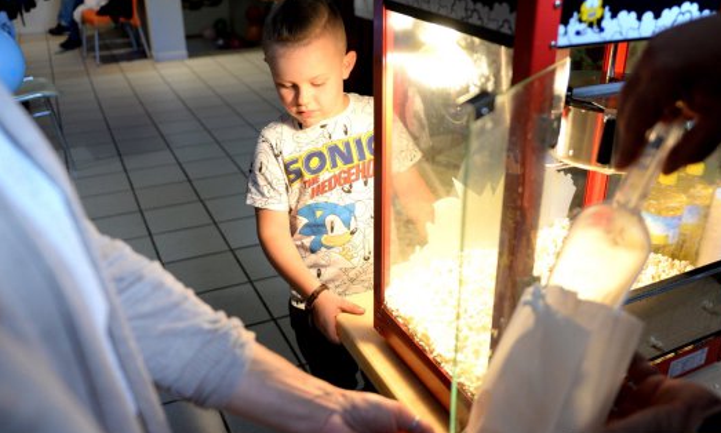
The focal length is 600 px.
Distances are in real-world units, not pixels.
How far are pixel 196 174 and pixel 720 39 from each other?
338 centimetres

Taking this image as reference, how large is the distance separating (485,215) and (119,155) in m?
3.74

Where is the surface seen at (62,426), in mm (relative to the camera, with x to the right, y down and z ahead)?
(-199, 140, 405)

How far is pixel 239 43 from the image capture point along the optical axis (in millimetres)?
7345

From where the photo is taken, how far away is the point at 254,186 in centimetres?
131

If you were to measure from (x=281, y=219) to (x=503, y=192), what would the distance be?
74 centimetres

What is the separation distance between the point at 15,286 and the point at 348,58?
1.02 metres

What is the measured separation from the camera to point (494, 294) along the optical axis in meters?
0.70

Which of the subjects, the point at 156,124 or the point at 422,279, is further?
the point at 156,124

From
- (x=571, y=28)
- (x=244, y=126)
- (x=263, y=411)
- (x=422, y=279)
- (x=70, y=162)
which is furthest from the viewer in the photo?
(x=244, y=126)

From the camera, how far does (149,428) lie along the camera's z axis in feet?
2.05

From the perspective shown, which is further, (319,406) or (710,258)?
(710,258)

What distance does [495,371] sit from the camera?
0.59 m

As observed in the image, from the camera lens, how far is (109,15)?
259 inches

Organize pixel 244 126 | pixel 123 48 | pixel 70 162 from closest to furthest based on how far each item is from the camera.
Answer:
pixel 70 162
pixel 244 126
pixel 123 48

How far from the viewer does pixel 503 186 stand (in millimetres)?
624

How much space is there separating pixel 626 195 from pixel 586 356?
16cm

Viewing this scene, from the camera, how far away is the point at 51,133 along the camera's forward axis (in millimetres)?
4482

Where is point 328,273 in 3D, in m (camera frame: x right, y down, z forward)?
(-0.07, 0.13, 1.35)

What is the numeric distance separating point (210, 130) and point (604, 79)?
12.4 feet

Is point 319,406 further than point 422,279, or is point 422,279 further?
point 422,279

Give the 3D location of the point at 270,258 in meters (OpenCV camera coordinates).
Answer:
(-0.19, 0.09, 1.30)

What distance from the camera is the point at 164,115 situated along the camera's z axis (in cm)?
477
